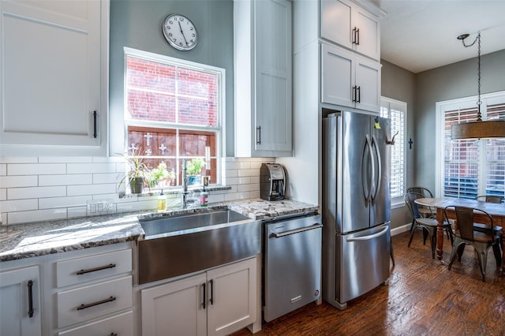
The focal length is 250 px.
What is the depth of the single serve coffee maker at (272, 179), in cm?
251.4
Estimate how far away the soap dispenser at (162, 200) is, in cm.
204.5
